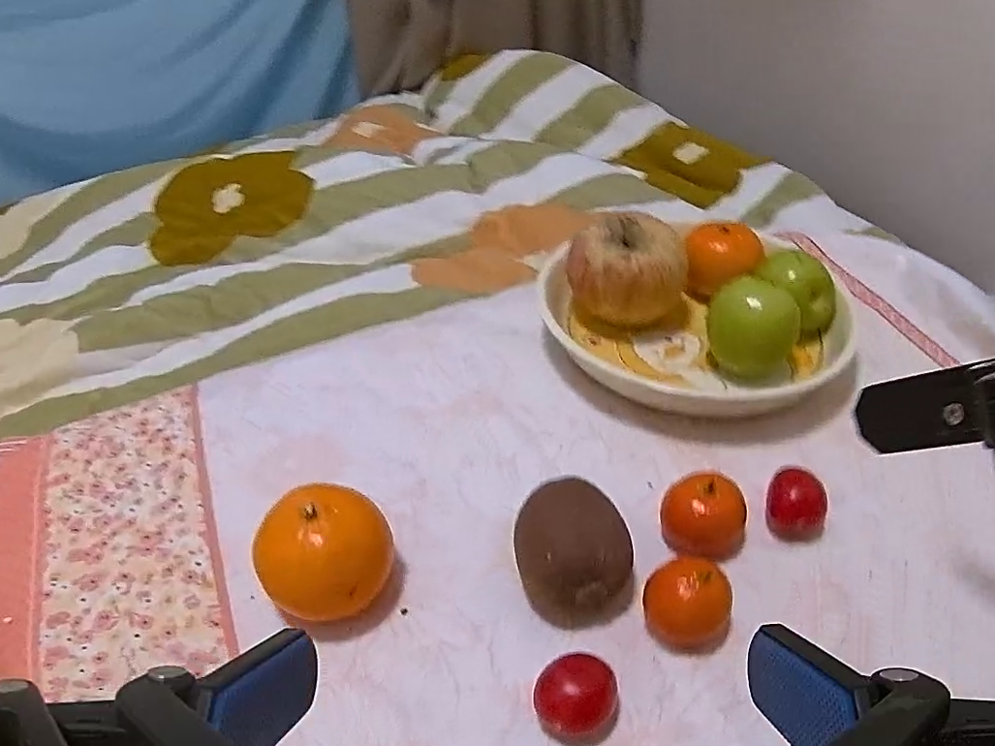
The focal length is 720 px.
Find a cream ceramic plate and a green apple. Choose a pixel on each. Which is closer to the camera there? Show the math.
Cream ceramic plate: at (667, 353), depth ≈ 42.6 cm
Green apple: at (752, 317), depth ≈ 37.8 cm
Compare the depths: 37.8 < 42.6
Closer to the camera: green apple
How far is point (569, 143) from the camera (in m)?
1.124
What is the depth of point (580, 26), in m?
1.408
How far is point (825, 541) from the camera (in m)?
0.331
